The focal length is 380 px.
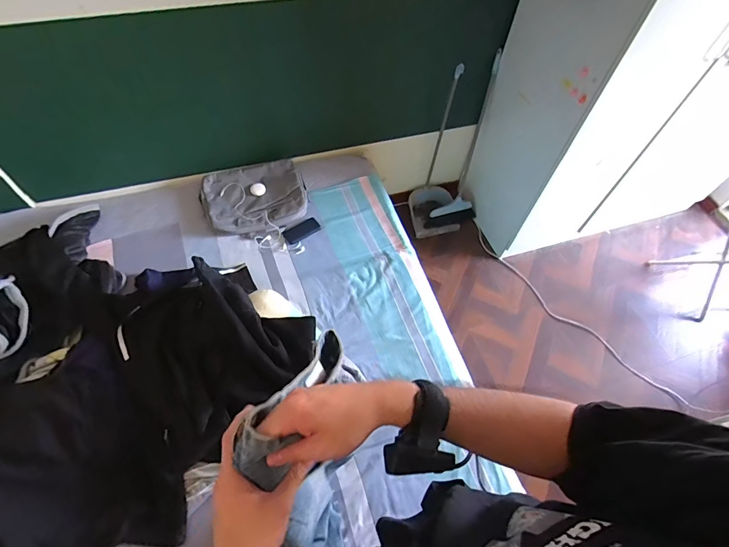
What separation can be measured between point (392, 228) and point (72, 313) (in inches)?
41.73

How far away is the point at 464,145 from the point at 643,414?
64.43 inches

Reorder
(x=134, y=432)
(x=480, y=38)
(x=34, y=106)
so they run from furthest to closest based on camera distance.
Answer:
1. (x=480, y=38)
2. (x=34, y=106)
3. (x=134, y=432)

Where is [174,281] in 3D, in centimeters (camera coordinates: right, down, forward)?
(-64.7, 2.6, 131.1)

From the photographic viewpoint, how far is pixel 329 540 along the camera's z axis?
860 millimetres

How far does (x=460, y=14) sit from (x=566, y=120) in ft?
1.96

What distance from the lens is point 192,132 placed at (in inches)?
62.61

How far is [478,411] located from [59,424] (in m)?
1.00

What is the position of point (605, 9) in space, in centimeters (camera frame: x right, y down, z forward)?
(71.0, -77.8, 113.4)

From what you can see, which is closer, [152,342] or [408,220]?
[152,342]

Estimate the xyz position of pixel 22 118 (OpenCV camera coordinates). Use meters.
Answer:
(-1.167, -0.529, 1.312)

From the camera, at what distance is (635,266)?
5.743 ft

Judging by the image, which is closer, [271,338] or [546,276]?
[271,338]

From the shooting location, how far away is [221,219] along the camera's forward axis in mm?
1403

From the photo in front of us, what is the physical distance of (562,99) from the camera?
1.41 meters

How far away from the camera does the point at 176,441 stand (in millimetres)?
932

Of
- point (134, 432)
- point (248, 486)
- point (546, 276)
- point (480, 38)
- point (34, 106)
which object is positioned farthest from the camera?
point (546, 276)

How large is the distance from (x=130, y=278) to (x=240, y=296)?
54.4 cm

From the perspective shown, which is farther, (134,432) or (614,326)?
(614,326)

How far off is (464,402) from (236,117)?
1.54m

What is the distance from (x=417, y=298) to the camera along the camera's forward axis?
49.79 inches

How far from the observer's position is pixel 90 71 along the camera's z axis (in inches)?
52.35

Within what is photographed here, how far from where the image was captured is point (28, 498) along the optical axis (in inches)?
33.60
